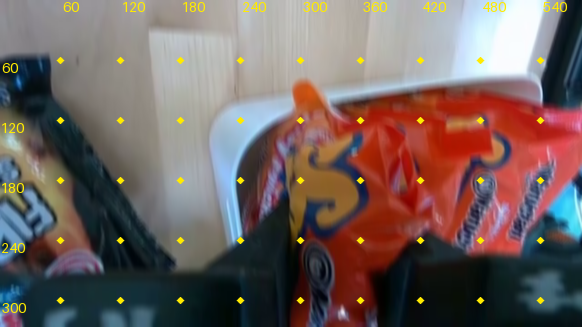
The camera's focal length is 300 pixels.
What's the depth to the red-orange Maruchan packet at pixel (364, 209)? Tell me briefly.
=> 7.2 cm, roughly.
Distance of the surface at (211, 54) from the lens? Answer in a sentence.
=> It's about 15.8 cm away.
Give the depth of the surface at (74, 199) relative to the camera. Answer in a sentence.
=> I'd say 13.3 cm.
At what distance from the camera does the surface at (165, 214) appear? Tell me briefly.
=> Roughly 17.3 cm.
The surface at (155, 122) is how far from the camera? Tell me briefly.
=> Roughly 15.6 cm.
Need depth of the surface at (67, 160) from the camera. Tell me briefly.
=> 13.2 cm, roughly.
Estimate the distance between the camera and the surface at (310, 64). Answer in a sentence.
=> I'd estimate 18.3 cm.
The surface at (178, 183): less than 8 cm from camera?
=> No.
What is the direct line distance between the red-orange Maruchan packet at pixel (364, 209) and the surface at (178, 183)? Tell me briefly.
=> Looks like 12.8 cm.
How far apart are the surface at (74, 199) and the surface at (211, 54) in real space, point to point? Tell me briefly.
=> 9.6 cm or so.
